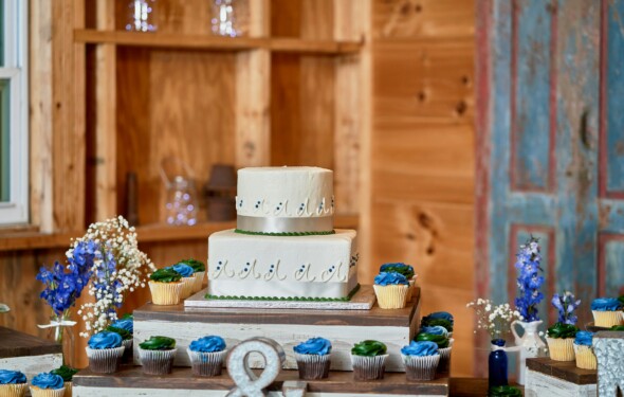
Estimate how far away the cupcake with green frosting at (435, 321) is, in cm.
244.7
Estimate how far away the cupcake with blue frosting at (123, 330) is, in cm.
227.0
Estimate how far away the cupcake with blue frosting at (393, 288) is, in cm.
223.4
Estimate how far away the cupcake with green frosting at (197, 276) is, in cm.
244.5
